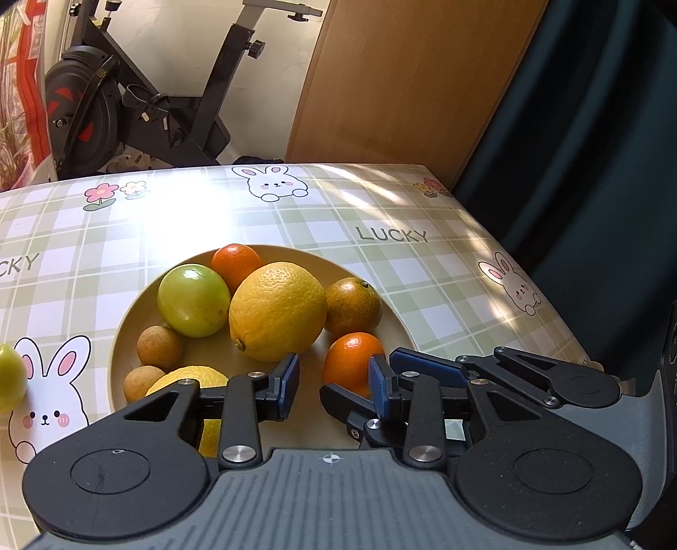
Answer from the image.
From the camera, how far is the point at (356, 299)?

Its depth is about 19.8 cm.

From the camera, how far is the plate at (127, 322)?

Its depth is about 15.9 cm.

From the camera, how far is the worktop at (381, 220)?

Its depth is about 34.4 cm.

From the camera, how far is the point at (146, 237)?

Its depth is about 23.7 cm.

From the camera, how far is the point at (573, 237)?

Its depth is about 33.3 cm.

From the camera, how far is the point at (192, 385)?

Its depth is about 9.1 cm.

